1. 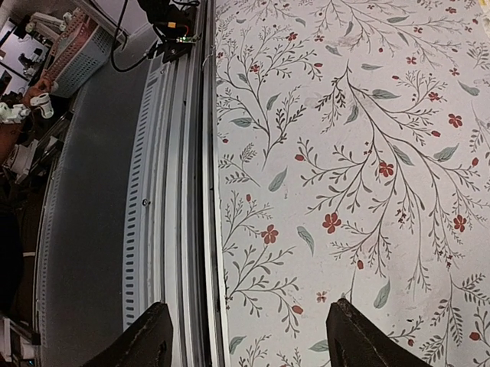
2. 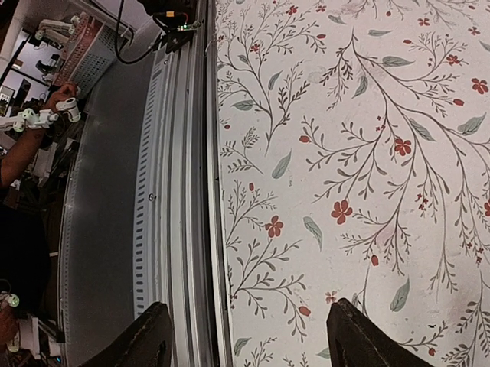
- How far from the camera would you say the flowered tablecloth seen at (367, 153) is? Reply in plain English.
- 20.0cm or so.
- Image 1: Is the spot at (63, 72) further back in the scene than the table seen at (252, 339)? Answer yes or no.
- Yes
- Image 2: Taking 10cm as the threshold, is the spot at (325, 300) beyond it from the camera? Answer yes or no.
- Yes
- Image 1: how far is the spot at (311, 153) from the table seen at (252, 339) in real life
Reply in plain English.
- About 20.0cm.
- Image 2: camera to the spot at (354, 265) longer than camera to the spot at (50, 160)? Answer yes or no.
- No
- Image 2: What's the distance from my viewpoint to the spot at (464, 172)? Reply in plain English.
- I'd say 14.8cm.
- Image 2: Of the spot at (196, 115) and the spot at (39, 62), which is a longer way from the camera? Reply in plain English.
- Probably the spot at (39, 62).
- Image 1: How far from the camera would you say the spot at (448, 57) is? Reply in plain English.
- 22.0cm, roughly.
